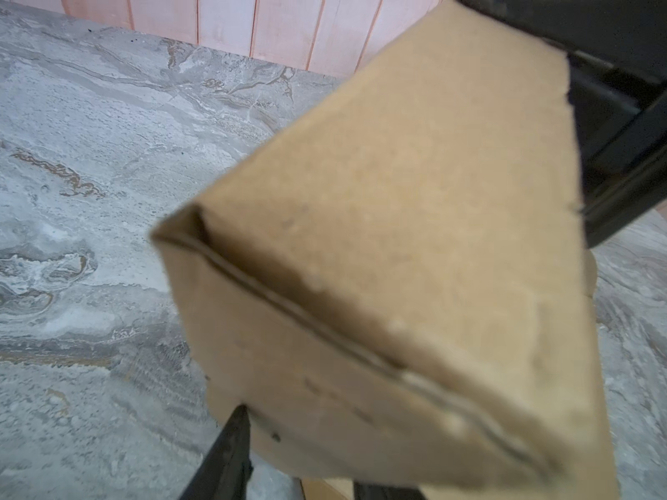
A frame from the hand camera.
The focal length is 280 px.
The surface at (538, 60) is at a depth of 101 millimeters.
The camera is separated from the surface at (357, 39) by 382 millimeters.
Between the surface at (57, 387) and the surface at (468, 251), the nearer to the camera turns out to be the surface at (468, 251).
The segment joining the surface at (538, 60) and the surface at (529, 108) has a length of 36 millimeters.
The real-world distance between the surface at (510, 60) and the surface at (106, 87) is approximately 319 millimeters.
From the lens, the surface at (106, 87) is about 244 millimeters away.
